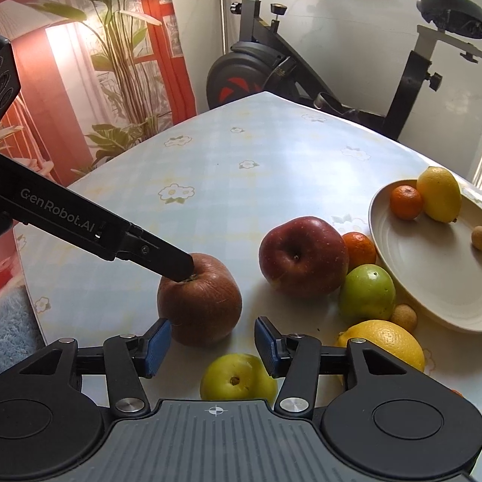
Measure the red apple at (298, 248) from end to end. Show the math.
Actual span ≈ 5.7 cm
Endpoints: (287, 222), (320, 294)
Span in pixels = √((320 − 287)² + (294 − 222)²) = 79 px
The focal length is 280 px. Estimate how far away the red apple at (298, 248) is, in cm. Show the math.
Distance from the camera = focal length × actual span / span in pixels = 280 × 5.7 / 79 = 20.2 cm
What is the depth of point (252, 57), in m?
0.793
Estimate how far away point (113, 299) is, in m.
0.248
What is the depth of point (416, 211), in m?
0.232
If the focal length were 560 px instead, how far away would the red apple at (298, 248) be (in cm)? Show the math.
Distance from the camera = focal length × actual span / span in pixels = 560 × 5.7 / 79 = 40.4 cm
